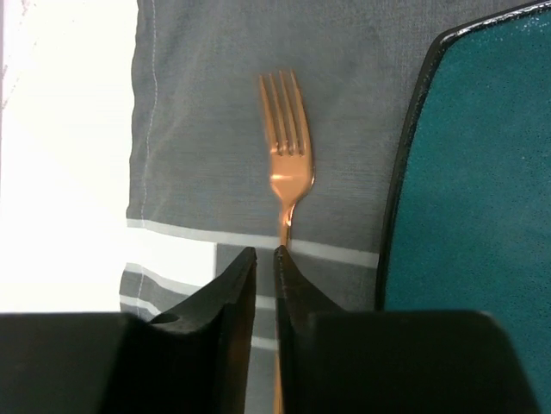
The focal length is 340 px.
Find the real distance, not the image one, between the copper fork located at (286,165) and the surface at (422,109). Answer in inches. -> 2.4 inches
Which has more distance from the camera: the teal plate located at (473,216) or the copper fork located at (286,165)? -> the copper fork
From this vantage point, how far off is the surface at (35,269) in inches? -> 12.3 inches
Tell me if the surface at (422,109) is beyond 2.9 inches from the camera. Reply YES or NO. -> YES
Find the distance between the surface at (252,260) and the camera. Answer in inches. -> 5.2 inches
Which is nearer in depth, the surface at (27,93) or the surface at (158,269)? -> the surface at (158,269)
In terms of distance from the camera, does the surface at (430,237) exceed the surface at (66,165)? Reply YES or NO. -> NO
